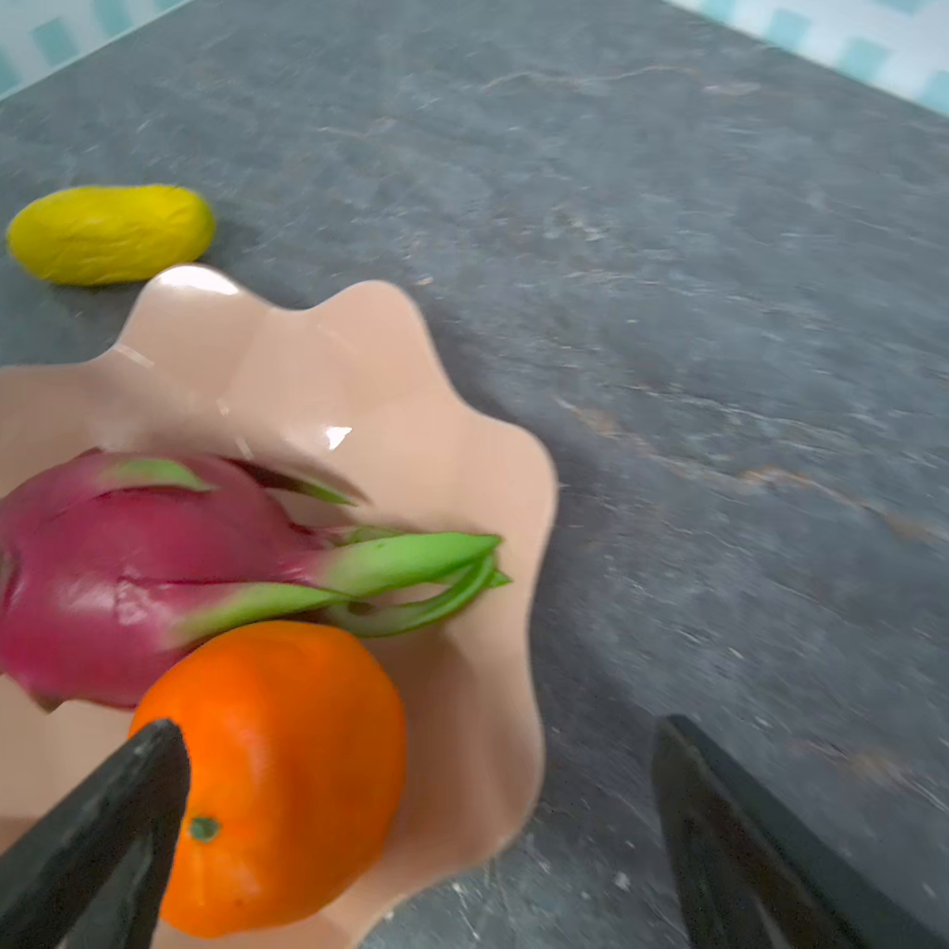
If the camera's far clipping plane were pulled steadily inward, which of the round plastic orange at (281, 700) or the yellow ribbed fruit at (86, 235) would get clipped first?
the yellow ribbed fruit
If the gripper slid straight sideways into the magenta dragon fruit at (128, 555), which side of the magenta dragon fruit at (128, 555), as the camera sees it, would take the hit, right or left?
right
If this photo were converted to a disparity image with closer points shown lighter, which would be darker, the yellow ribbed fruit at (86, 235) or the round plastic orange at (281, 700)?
the yellow ribbed fruit
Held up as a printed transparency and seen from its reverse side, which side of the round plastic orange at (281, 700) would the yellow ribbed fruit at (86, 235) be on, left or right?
right
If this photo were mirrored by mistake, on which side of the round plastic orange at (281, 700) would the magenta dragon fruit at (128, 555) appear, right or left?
right
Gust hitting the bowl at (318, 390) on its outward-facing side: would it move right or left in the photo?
right
